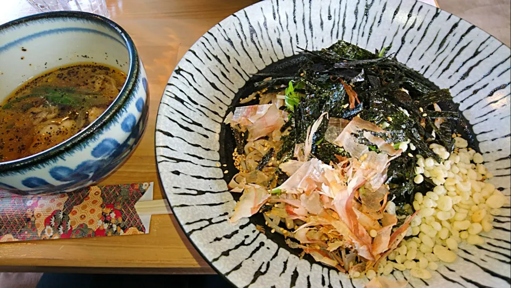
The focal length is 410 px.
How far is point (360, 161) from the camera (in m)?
0.306
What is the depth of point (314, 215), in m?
0.301
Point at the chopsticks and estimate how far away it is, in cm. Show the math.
Location: (153, 207)
Opposite edges: (134, 208), (170, 207)
Size in pixels = sqrt((170 - 134)^2 + (208 - 207)^2) = 36 px
True size ≈ 2.7 cm
Depth = focal length * true size / size in pixels = 410 * 2.7 / 36 = 30.8 cm
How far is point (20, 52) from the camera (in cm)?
32.7
